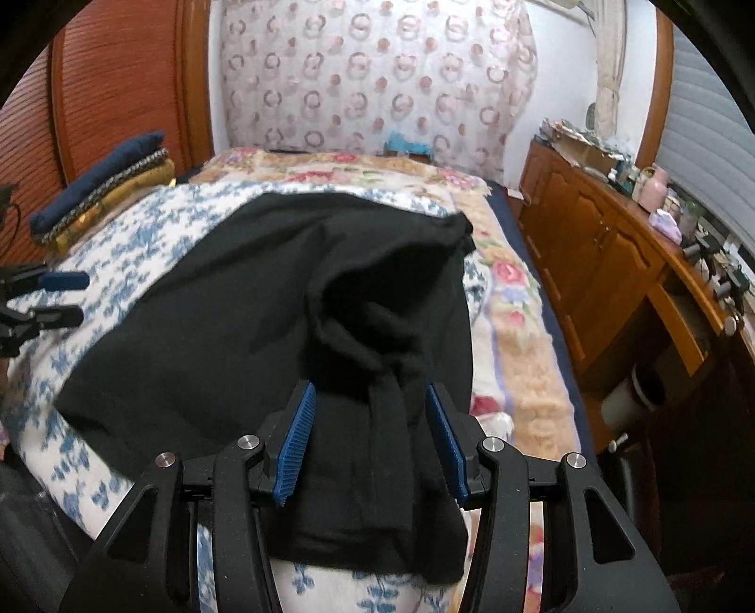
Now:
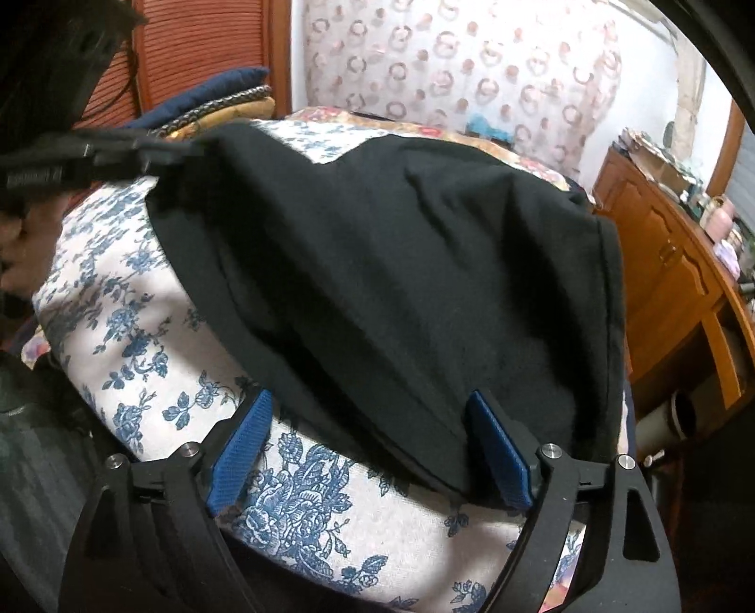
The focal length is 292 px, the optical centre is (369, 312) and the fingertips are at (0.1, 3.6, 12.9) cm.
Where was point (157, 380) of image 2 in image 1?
[85, 473]
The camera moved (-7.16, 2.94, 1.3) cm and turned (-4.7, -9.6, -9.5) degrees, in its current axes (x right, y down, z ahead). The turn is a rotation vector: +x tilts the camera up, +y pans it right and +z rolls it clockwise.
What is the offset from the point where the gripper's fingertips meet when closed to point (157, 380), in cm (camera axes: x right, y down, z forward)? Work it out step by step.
Match in image 1: (85, 473)
Lens distortion: too large to triangulate
Depth ≈ 12.2 cm
Right of the camera ≈ -11.3 cm
Down from the camera ≈ 3.6 cm
Offset = (right, down, depth) - fingertips = (-11.3, 3.6, 12.2) - (0.1, 3.6, 12.9) = (-11.4, 0.0, -0.7) cm
If I closed now, would that point be between the fingertips? no
